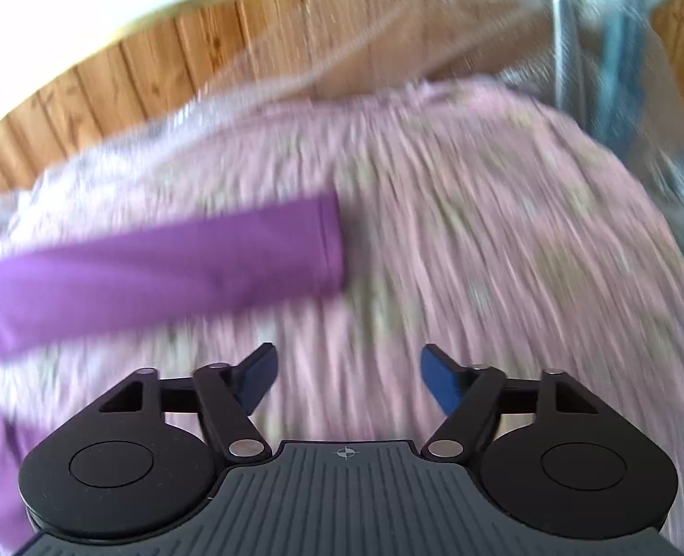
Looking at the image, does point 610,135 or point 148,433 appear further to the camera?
point 610,135

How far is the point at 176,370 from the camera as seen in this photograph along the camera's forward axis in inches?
10.64

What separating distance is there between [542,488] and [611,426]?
2.9 centimetres

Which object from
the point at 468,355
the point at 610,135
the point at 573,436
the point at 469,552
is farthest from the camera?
the point at 610,135

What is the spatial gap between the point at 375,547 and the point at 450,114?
0.537 metres

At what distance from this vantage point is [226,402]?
0.245ft

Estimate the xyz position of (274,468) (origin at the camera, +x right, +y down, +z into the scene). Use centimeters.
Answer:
(-1.2, 3.4, 5.3)

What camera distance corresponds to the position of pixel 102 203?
1.409 feet

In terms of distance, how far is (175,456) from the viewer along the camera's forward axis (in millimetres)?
53

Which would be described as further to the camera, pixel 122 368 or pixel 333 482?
pixel 122 368

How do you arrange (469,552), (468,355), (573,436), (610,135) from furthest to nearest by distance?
(610,135), (468,355), (573,436), (469,552)

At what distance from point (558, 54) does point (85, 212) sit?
0.799 m

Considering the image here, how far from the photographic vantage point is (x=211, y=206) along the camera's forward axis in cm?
38.6

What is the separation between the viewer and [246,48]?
0.357m

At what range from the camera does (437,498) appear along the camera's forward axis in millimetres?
45

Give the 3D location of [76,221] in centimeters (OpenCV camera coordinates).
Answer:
(-44.8, -9.9, 42.8)

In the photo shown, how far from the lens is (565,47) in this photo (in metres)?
0.342

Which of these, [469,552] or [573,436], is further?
[573,436]

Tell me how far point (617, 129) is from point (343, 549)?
689 mm

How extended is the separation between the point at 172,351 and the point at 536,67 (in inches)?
23.94

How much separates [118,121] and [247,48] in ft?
0.724

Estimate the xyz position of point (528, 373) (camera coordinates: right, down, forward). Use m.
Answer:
(0.148, 0.076, 0.230)

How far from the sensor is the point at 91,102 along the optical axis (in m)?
0.341
